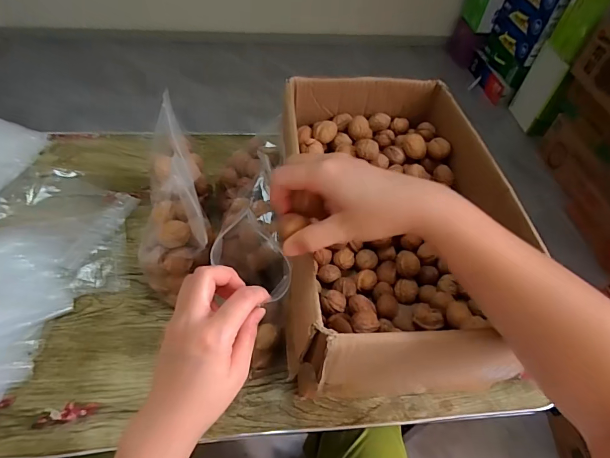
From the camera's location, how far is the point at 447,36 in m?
2.460

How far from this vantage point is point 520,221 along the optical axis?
17.33 inches

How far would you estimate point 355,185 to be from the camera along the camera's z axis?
290mm

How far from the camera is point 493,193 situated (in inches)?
18.98

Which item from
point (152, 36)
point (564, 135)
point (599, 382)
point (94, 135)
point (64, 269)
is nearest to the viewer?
point (599, 382)

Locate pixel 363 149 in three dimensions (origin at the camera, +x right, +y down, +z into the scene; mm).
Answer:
(85, -115, 558)

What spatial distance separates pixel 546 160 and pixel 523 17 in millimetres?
831

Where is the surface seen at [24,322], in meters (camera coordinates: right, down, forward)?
(-0.356, 0.119, 0.488)

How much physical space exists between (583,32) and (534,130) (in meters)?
0.494

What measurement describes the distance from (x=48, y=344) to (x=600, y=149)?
80.88 inches

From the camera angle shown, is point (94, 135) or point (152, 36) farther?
point (152, 36)

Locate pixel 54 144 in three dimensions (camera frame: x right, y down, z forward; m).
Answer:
(-0.454, -0.153, 0.700)

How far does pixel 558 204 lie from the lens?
167.3 cm

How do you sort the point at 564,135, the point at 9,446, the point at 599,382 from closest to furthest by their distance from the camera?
the point at 599,382, the point at 9,446, the point at 564,135

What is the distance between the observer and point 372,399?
1.550ft

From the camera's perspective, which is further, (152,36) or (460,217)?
(152,36)

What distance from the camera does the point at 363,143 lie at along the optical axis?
0.558m

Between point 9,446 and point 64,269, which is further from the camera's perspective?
point 64,269

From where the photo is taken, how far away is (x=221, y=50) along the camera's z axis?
2309 millimetres

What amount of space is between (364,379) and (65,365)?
14.24 inches

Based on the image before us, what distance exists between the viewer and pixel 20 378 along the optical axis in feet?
1.482

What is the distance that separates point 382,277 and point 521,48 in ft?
7.383

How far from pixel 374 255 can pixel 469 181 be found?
0.166 meters
